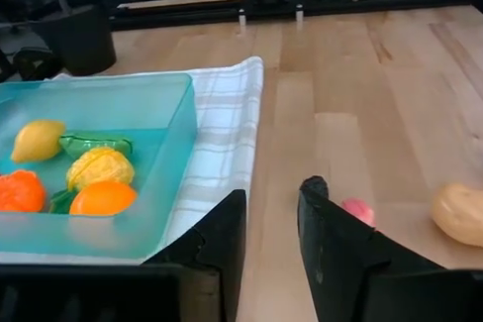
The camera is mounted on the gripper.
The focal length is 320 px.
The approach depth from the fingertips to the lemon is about 22.5 centimeters.
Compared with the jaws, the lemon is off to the left.
